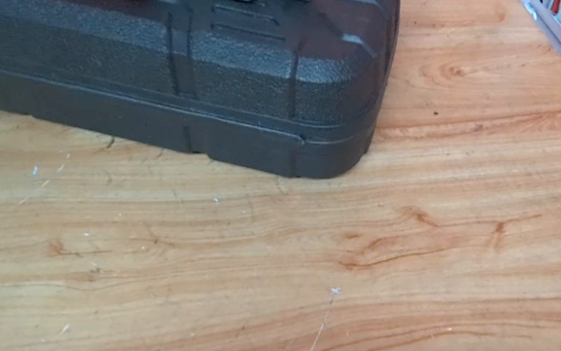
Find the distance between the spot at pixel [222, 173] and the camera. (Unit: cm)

25.2 cm.

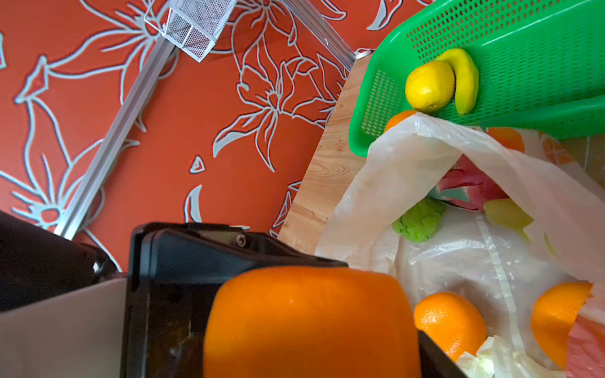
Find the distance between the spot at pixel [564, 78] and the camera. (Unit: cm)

32.8 cm.

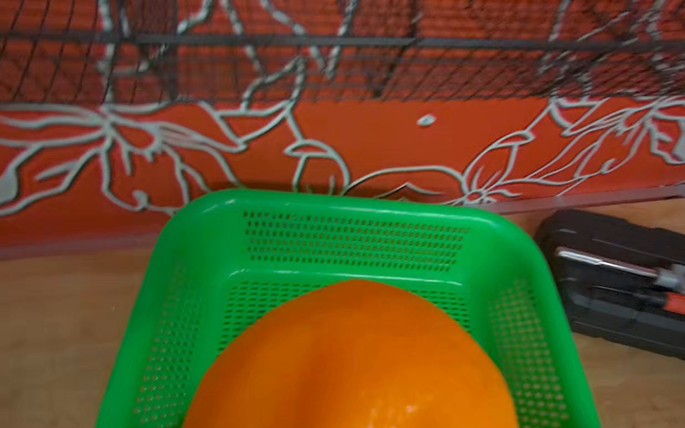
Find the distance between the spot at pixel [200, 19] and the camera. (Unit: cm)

30.6 cm.

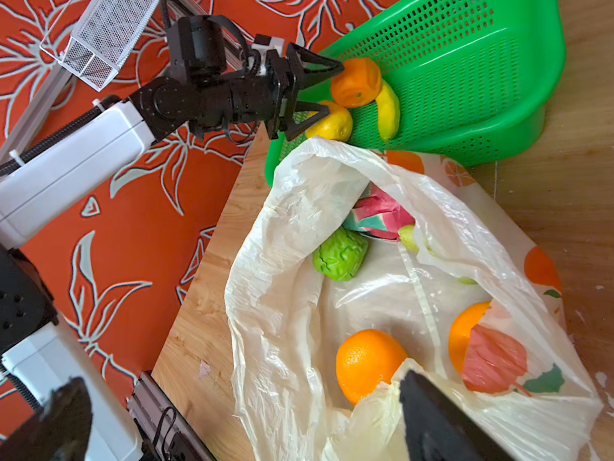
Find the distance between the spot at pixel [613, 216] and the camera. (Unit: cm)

33.9 cm.

